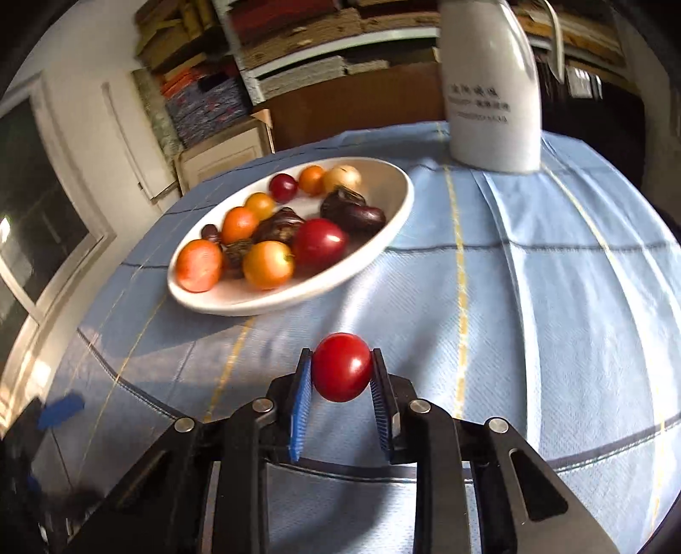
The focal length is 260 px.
farther from lens, the surface at (375, 89) or the small red fruit located at (340, 367): The surface at (375, 89).
farther from lens, the surface at (385, 82) or the surface at (362, 384): The surface at (385, 82).
farther from lens, the surface at (393, 153) or the surface at (139, 358): The surface at (393, 153).
farther from lens, the surface at (402, 314) or the surface at (392, 240): The surface at (392, 240).
Distance (the surface at (139, 358), the small red fruit located at (340, 367)): 0.23 m.
